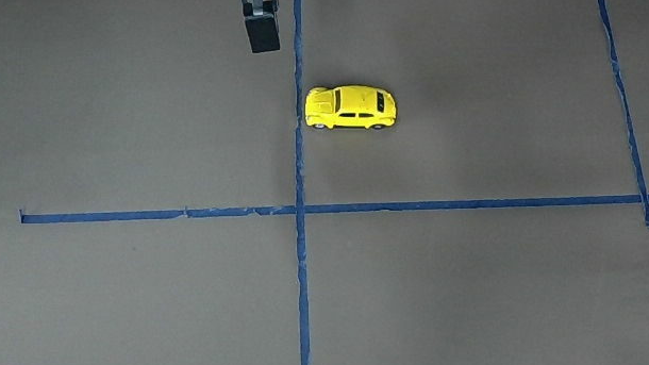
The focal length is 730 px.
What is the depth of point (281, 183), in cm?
84.7
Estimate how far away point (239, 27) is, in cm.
92.9
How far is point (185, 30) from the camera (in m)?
0.923
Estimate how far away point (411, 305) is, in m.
0.796
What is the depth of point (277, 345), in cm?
77.5
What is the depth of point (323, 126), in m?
0.876
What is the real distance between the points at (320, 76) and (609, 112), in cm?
35.7
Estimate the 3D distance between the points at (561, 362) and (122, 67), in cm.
60.7
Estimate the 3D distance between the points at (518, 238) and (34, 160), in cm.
56.2
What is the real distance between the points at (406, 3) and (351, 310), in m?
0.401
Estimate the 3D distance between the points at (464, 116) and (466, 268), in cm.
18.5
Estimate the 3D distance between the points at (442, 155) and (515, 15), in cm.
22.7
